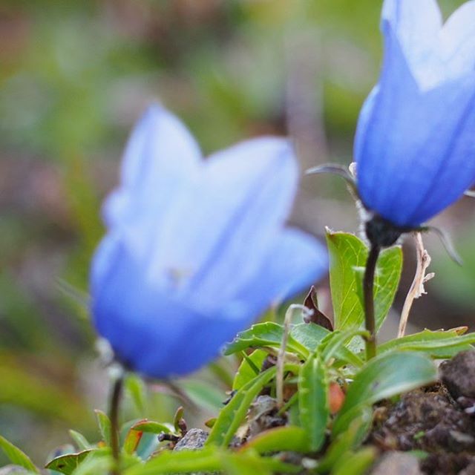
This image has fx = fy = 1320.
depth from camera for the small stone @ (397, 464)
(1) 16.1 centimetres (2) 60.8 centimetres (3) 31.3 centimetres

(1) 16.1 centimetres

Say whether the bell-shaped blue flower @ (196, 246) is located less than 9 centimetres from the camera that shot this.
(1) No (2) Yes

(1) No

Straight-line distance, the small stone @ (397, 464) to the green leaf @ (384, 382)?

1.1 centimetres

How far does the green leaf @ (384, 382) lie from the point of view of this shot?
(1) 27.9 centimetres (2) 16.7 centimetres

(2) 16.7 centimetres

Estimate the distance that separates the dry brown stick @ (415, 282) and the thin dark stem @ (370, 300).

2.2 centimetres

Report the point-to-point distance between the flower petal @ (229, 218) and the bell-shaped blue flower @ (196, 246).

0.6 centimetres

